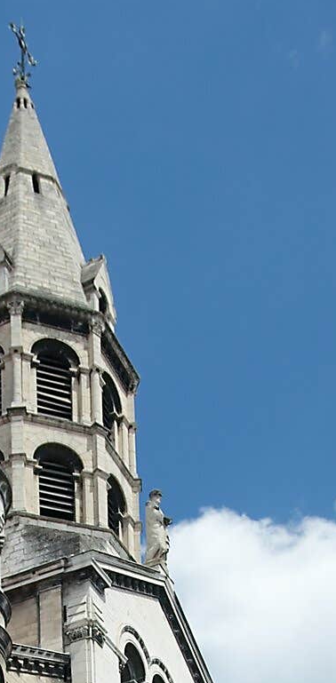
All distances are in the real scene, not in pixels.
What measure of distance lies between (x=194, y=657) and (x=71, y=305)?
14.5 meters

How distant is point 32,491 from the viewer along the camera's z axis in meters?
54.7

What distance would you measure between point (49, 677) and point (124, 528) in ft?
49.4

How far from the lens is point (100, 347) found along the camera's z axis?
6072cm

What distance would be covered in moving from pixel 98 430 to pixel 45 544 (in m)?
7.32

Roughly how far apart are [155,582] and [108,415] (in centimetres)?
1061

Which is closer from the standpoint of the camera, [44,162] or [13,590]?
[13,590]

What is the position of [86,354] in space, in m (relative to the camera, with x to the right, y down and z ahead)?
(-3.13, 0.51, 59.70)

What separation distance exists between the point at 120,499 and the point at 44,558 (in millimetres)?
8868

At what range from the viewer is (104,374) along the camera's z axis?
60.4m

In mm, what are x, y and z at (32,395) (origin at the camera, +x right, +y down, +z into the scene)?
(-5016, 1997, 57258)

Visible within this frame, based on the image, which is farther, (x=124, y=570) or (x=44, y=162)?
(x=44, y=162)

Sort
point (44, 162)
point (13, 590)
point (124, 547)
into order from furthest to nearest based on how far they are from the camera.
point (44, 162)
point (124, 547)
point (13, 590)

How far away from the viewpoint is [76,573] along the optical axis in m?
47.1

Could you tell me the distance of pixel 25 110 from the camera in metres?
71.6

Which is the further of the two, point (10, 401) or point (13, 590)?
point (10, 401)

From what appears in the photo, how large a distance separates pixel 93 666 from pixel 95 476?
12048 mm

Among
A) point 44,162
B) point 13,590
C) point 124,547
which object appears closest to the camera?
point 13,590

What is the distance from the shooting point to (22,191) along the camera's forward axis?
66.3 metres

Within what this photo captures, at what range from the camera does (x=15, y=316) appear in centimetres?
5884

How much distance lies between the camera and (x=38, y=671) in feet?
146

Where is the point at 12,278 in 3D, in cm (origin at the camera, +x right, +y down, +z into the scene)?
(-604, -244, 6059)

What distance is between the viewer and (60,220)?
65960 millimetres
